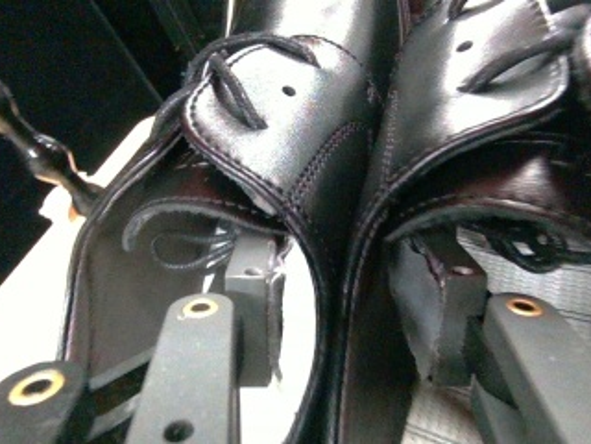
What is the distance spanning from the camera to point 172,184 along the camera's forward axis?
0.091 metres

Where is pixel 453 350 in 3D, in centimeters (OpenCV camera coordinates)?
(3.1, 2.5, 7.7)

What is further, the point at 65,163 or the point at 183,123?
the point at 65,163

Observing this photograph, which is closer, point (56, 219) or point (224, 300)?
point (224, 300)

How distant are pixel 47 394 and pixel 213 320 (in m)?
0.025

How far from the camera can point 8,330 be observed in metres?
0.393

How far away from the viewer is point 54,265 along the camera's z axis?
42.7 centimetres

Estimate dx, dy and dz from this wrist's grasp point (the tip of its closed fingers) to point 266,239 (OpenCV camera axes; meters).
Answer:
(-0.018, -0.003, -0.024)

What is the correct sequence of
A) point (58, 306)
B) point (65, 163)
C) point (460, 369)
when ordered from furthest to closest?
1. point (58, 306)
2. point (65, 163)
3. point (460, 369)

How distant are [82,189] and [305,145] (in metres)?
0.112

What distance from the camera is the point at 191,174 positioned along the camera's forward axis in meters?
0.092

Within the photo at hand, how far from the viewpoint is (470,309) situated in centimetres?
7.4

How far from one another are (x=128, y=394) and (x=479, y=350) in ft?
0.202

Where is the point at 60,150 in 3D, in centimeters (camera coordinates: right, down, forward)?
(-9.5, -2.9, 16.3)

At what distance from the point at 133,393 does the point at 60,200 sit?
16.52 inches

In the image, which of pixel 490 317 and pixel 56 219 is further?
pixel 56 219

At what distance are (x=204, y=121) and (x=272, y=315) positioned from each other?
43mm

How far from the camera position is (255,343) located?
0.262 ft

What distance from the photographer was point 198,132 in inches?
3.28

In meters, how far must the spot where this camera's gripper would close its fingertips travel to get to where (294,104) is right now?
0.046

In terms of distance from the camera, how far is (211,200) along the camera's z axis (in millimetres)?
87

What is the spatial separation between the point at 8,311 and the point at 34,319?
0.130 ft

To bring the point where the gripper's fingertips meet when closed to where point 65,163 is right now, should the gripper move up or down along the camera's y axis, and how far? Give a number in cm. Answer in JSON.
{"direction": "up", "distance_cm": 3.0}

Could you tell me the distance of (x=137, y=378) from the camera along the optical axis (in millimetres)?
69

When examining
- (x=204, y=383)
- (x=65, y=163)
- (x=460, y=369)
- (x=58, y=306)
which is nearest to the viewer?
(x=204, y=383)

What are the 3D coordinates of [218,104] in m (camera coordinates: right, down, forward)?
(-0.017, -0.026, 0.091)

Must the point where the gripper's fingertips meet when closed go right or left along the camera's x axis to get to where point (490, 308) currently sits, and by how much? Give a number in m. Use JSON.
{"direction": "right", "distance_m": 0.023}
